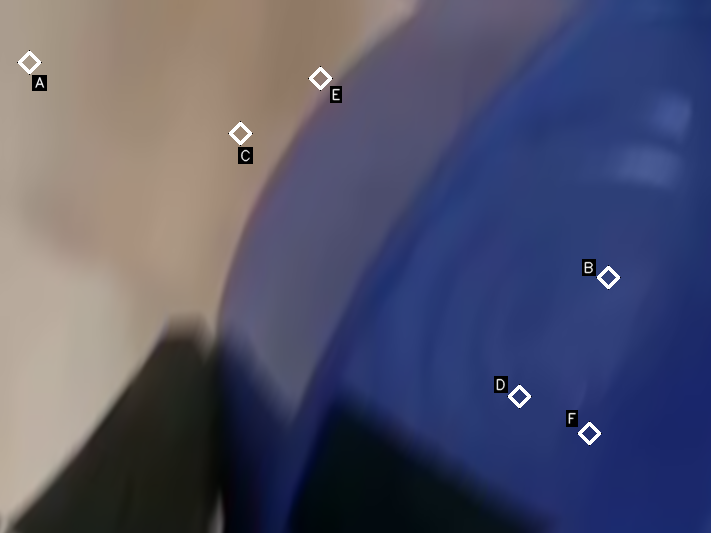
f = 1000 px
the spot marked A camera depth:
269 mm
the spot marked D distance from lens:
148 mm
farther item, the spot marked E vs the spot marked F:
The spot marked E
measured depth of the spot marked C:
287 mm
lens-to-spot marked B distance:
146 mm
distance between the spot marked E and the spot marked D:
158 mm
